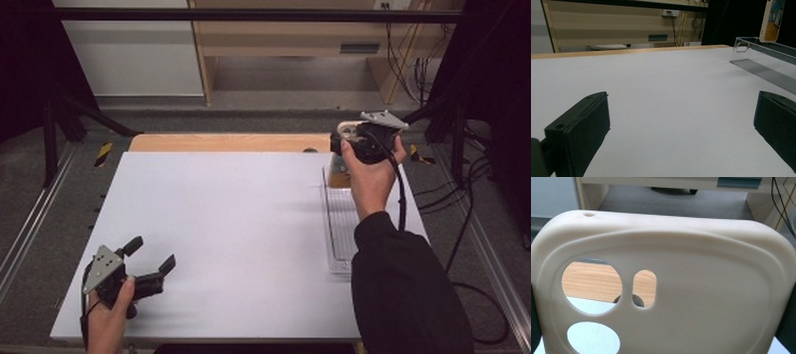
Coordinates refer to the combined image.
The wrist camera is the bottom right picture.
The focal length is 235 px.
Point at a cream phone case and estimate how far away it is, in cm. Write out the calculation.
Position in the image: (705, 299)
Opposite edges: (534, 295), (789, 295)
Size in the image = 789 - 534 = 255 px
Actual size ≈ 7.9 cm
Distance = focal length · actual size / size in the image = 235 · 7.9 / 255 = 7.3 cm
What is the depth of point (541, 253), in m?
0.07
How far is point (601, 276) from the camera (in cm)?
40.9
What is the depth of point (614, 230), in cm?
6.4
